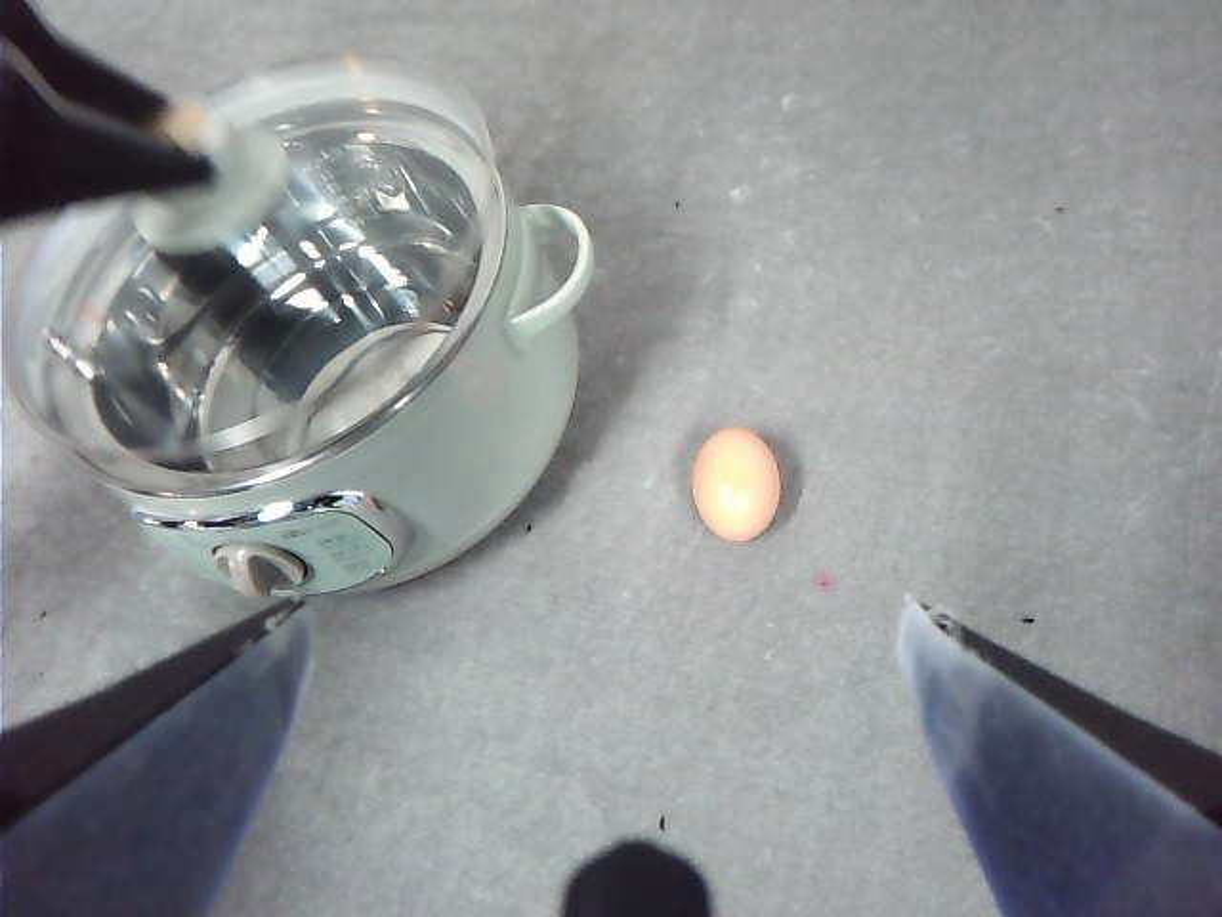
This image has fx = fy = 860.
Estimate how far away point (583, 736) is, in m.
0.403
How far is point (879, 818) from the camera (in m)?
0.359
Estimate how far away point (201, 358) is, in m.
0.459
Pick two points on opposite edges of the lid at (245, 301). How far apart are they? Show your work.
Actual span ≈ 23.9 cm
Edge pixels: (63, 440), (481, 122)
Apparent span = √((481 − 63)² + (440 − 122)²) = 525 px
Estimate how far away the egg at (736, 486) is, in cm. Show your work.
Actual span ≈ 5.5 cm
Edge pixels: (736, 428), (736, 541)
Apparent span = 541 − 428 = 113 px
Depth = focal length × actual span / apparent span = 860 × 5.5 / 113 = 41.9 cm
